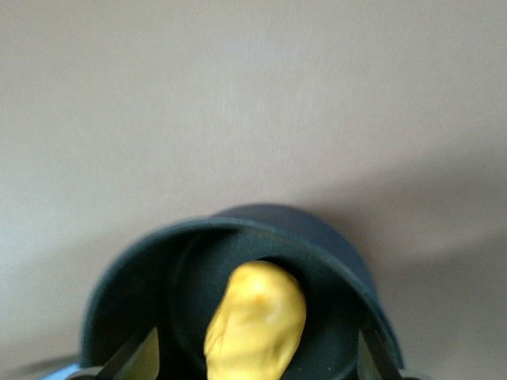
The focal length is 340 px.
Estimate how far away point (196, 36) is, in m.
0.234
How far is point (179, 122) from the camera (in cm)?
24.6
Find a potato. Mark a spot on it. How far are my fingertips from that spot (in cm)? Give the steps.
Where the fingertips would meet: at (261, 337), depth: about 16.4 cm
Potato: at (256, 329), depth: about 18.8 cm
Ahead = object depth - fingertip depth = 18.8 - 16.4 = 2.4 cm
Right of the fingertips: about -0.5 cm
Down from the fingertips: about 0.4 cm
Straight-line distance = sqrt(ahead^2 + right^2 + down^2) = sqrt(2.4^2 + (-0.5)^2 + 0.4^2) = 2.5 cm
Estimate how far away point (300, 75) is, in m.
0.225
